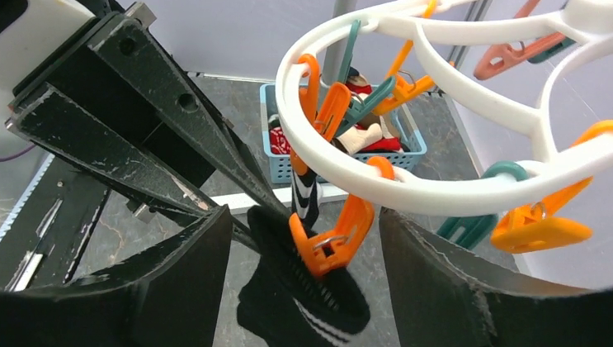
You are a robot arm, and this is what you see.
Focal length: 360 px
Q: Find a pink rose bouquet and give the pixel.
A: Pink rose bouquet not found.
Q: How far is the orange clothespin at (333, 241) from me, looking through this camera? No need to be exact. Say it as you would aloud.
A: Fifteen centimetres.
